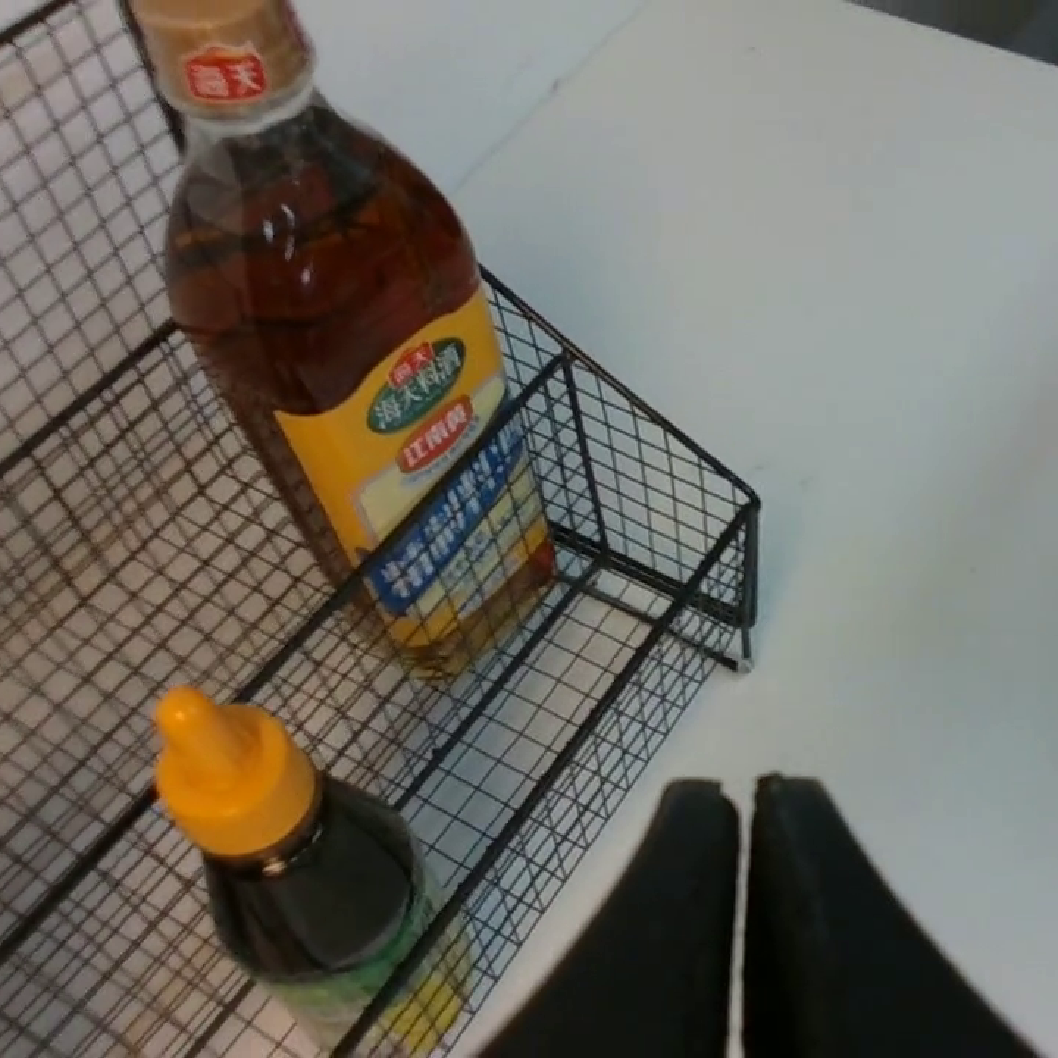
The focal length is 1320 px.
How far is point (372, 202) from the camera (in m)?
0.339
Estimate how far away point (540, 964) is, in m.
0.471
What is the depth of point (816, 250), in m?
0.703
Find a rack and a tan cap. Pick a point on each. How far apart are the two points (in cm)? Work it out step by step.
Rack: at (38, 560), depth ≈ 53.9 cm
Tan cap: at (228, 46), depth ≈ 29.0 cm
Difference across the image ≈ 20.3 cm
Depth difference = 53.9 - 29.0 = 24.9 cm
Distance = √(difference across the image² + depth difference²) = √(20.3² + 24.9²) = 32.1 cm
